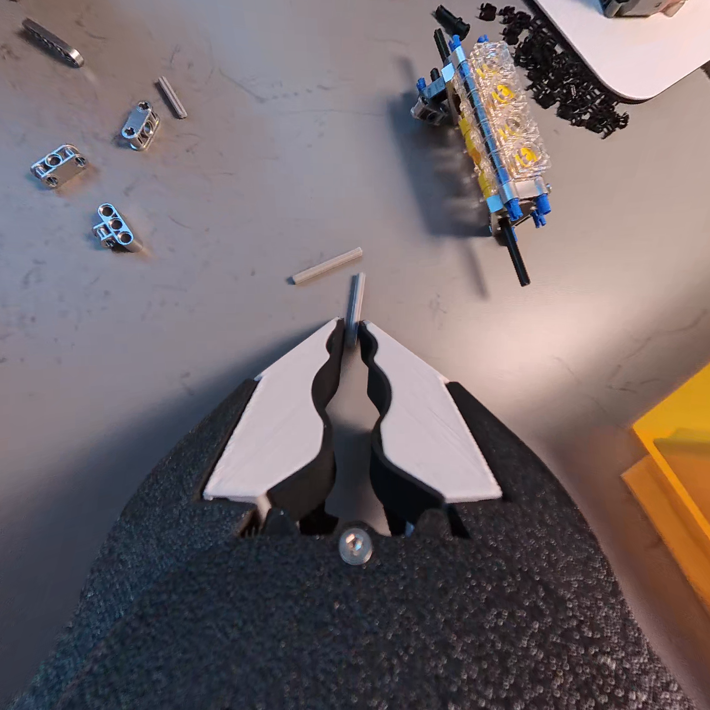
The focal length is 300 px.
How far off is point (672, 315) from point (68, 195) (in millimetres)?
336

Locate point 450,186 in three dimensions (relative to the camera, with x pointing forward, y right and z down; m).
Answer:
(0.173, 0.055, -0.098)

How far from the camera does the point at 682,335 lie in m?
0.175

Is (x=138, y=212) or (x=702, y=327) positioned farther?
(x=702, y=327)

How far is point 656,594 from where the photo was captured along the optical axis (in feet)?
0.496

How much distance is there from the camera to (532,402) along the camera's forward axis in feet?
0.522

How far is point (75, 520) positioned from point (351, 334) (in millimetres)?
147

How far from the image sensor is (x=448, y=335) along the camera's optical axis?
0.160 meters

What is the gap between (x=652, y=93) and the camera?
0.634 ft

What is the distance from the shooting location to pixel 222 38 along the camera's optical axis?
17.0 centimetres

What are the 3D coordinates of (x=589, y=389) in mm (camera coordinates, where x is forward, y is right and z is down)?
(164, 129, 19)

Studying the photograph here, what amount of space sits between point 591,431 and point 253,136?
0.244 meters

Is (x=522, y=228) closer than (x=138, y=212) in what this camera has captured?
No

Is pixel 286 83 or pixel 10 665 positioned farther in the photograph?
pixel 286 83

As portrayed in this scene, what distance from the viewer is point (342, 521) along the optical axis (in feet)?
0.462

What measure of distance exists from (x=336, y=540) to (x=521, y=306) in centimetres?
16.1

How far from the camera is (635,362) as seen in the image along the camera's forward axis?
0.554 feet

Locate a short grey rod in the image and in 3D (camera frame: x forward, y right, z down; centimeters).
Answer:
(355, 303), at (15.4, 0.0, -2.6)
